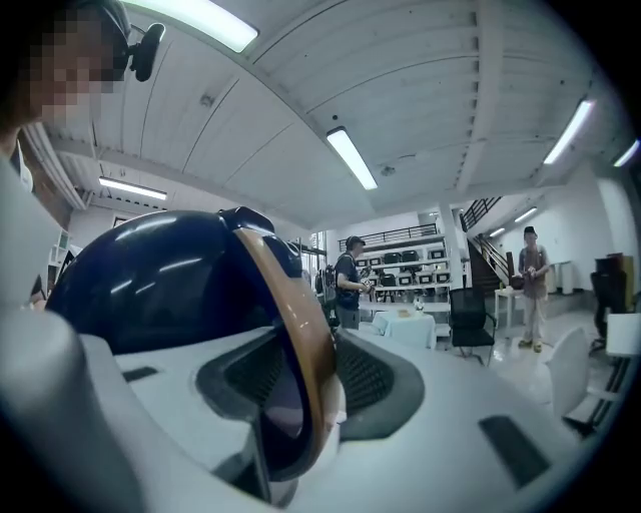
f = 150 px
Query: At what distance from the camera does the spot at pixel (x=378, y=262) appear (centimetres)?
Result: approx. 281.4cm
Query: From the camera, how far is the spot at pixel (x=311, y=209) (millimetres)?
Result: approx. 3394mm
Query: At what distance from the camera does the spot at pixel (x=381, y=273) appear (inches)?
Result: approx. 115.9in
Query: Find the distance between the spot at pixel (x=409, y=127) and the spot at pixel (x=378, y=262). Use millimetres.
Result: approx. 2245mm
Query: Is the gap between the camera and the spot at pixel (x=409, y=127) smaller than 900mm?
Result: nope
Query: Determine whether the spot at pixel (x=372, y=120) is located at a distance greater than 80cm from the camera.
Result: yep
